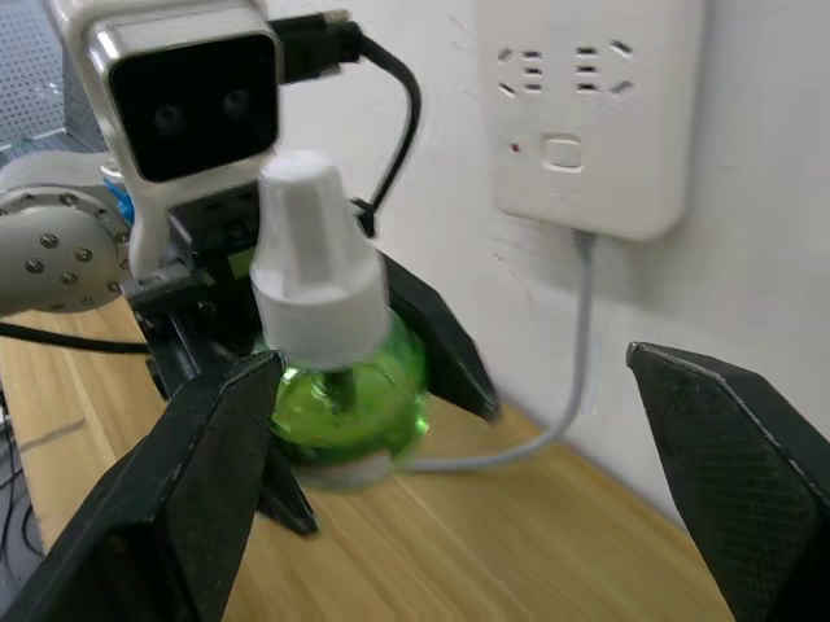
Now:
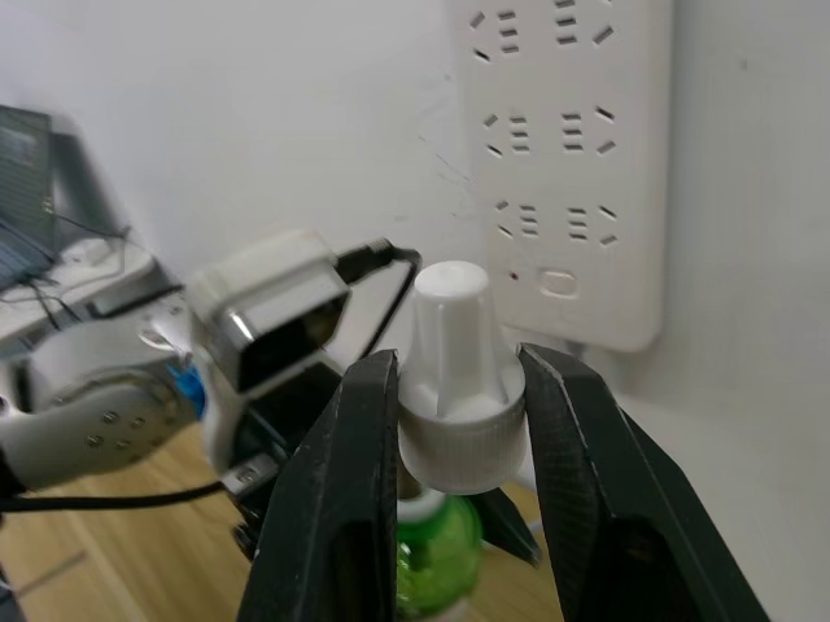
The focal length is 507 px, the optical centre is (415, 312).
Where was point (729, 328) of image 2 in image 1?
[767, 214]
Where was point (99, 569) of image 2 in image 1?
[92, 437]
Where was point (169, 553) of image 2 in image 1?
hidden
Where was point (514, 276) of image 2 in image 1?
[515, 148]
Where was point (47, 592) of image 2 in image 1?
[46, 451]
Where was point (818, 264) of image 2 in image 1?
out of view
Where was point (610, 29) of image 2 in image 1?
out of view
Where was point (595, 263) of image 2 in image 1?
[606, 122]
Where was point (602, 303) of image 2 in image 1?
[610, 175]
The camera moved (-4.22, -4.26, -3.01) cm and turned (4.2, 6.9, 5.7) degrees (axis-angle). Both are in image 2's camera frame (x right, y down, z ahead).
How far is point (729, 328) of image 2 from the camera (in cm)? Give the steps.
Match in image 1: (767, 214)
Lens distortion: too large to triangulate
Depth by eye ~ 23.8 cm
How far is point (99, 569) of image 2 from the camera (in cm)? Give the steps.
Match in image 1: (92, 437)
Lens distortion: small
Corrected for the turn = (92, 437) rotated by (-4.2, -6.9, -5.7) degrees = (7, 529)
Shift in x = 7 - 99 = -92 px
Pixels from centre = 7 - 415 = -408 px
Depth = (focal length * move right - pixels from centre * move ahead) / shift = (507 * (-4.22) - (-408) * (-3.01)) / (-92) = (-2139.54 - 1228.08) / (-92) = -3367.62 / (-92) = 36.6 cm
